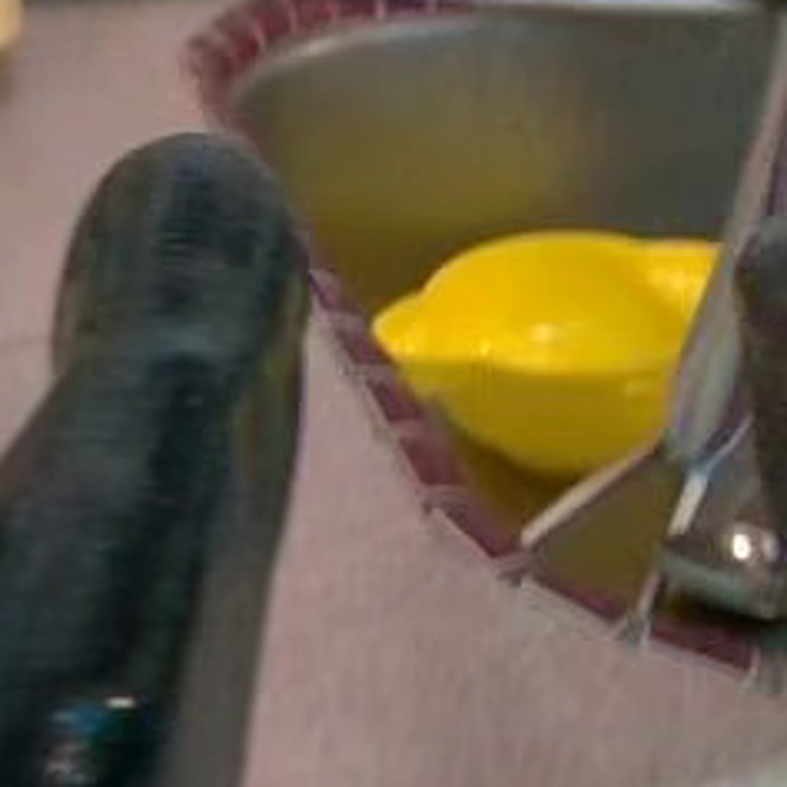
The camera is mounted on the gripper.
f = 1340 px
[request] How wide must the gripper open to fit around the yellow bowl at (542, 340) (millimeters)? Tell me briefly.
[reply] The width across the yellow bowl at (542, 340) works out to 95 mm.
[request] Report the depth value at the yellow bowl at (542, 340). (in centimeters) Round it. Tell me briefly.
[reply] Relative to the camera, the yellow bowl at (542, 340) sits at a depth of 48 cm.
